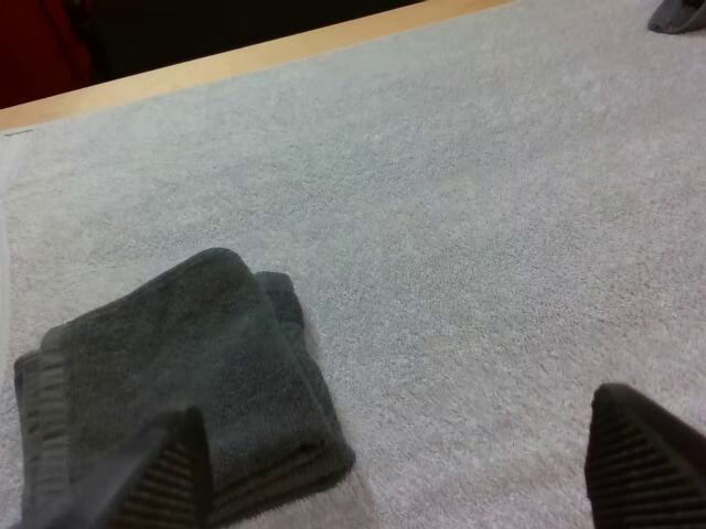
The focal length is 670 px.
**Question:** Can you estimate how far the point at (337, 154) is from the point at (300, 452)? Report lengths in inches. Leave out the unit.
**Answer:** 10.7

**Question:** Is it the point at (300, 452) or the point at (11, 381) that's closer to the camera?
**Answer:** point at (300, 452)

**Question:** depth check: the point at (391, 336) vs the point at (43, 127), which is farther
**Answer:** point at (43, 127)

**Question:** Which object has the greater depth, the point at (118, 344) or the point at (337, 154)?
**Answer:** point at (337, 154)

